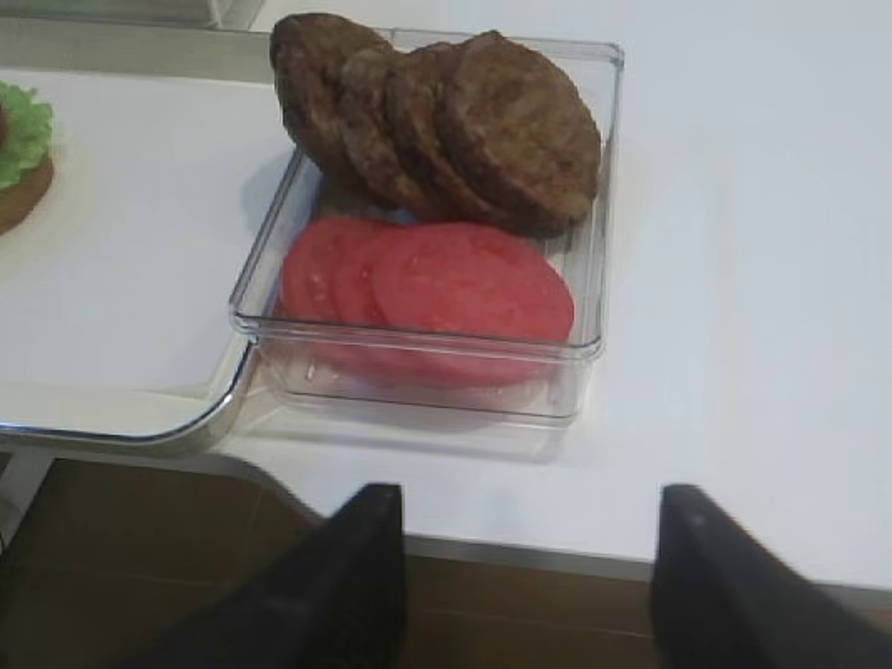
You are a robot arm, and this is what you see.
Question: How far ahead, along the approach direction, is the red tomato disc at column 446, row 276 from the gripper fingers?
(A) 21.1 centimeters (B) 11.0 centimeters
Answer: A

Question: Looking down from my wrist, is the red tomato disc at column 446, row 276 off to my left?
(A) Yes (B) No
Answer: A

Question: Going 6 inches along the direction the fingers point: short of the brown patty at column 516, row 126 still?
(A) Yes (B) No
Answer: A

